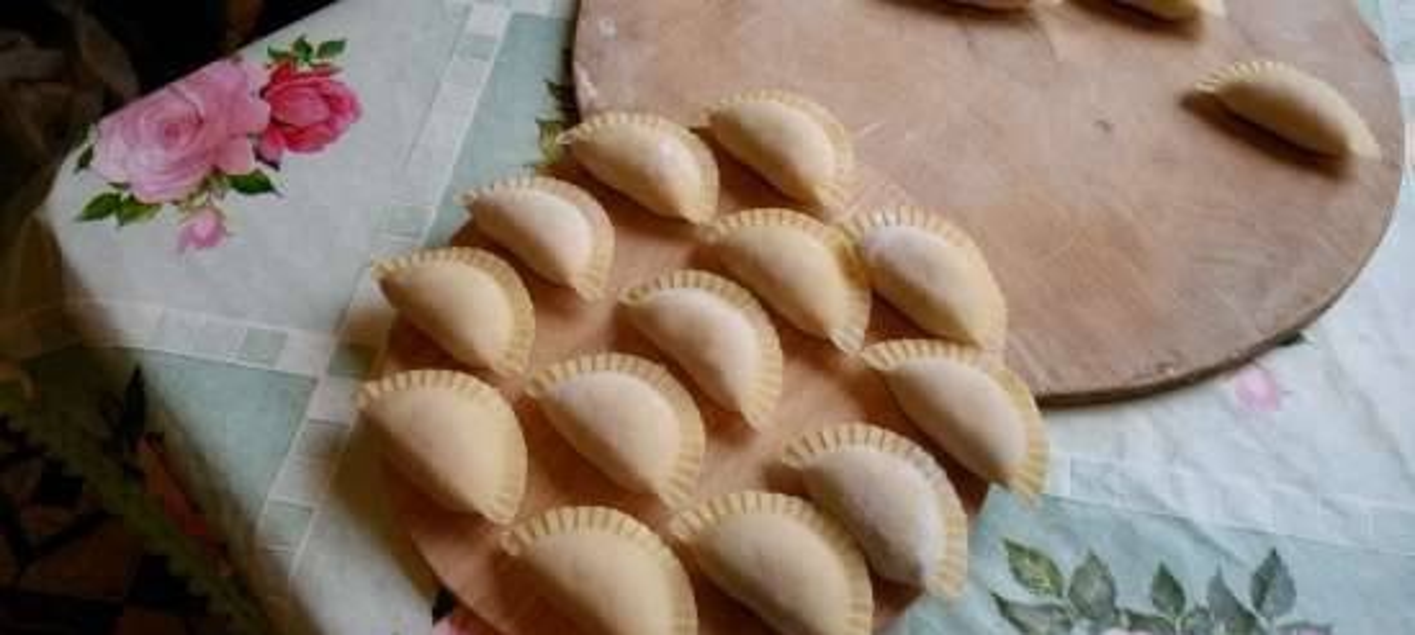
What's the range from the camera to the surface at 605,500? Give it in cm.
63.9 centimetres

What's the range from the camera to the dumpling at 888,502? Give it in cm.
63.1 centimetres

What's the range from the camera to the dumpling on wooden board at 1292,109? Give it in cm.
77.0 centimetres

